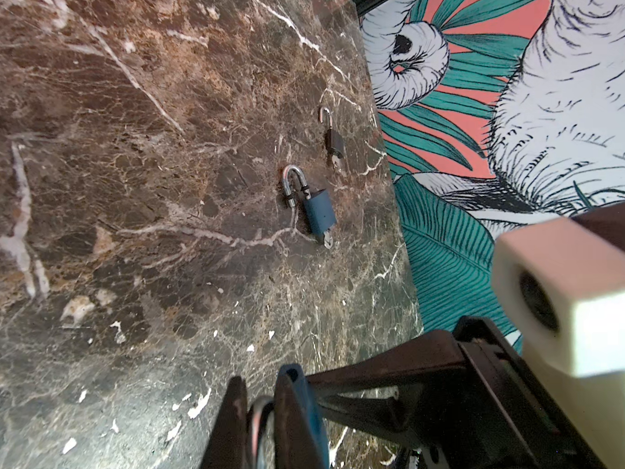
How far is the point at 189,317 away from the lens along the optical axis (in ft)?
0.67

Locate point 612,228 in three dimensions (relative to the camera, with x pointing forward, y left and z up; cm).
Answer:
(9.7, -7.9, 0.2)

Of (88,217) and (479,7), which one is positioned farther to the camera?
(479,7)

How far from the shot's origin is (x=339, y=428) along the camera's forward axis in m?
0.36

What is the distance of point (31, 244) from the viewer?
0.13m

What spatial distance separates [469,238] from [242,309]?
0.58 m

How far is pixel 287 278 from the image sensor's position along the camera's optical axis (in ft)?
1.01

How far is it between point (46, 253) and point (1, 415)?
67mm

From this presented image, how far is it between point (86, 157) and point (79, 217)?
34 mm

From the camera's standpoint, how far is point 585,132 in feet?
1.93

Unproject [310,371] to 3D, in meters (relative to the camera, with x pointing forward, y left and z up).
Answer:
(0.323, 0.005, -0.129)

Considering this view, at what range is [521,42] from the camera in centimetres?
59.9

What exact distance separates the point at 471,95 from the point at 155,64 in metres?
0.62

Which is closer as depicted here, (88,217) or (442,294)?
(88,217)

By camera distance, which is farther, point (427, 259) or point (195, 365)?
point (427, 259)

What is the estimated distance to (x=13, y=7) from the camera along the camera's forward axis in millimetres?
130

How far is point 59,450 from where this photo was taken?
13.3 centimetres

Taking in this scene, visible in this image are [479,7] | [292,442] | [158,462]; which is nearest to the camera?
[292,442]

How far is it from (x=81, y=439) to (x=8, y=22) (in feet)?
0.66

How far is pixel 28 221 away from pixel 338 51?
51.1cm

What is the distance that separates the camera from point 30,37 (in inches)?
5.35

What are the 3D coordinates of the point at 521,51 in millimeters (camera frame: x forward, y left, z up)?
(600, -364, 306)

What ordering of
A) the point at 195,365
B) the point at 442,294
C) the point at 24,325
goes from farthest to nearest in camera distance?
the point at 442,294 → the point at 195,365 → the point at 24,325
